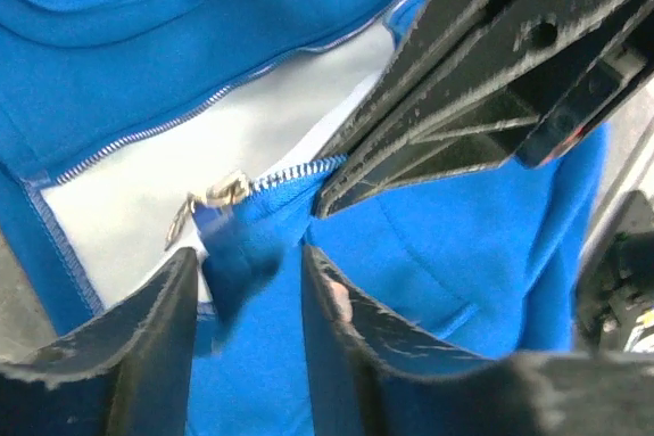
Quick one: lateral offset from the jaws to the zipper slider located at [228, 192]? Give it in cm. Reply in plain English. I'd say 0.6 cm left.
